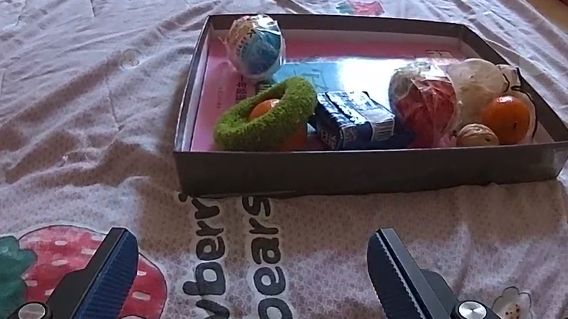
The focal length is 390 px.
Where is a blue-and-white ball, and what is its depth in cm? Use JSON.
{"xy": [255, 45], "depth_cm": 31.1}
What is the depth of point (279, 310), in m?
0.174
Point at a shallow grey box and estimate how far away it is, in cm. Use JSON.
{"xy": [368, 178], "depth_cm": 23.0}
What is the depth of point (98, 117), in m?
0.295
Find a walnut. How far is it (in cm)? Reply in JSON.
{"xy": [478, 134], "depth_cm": 23.4}
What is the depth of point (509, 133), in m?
0.243
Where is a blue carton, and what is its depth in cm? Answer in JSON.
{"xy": [356, 125], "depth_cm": 24.0}
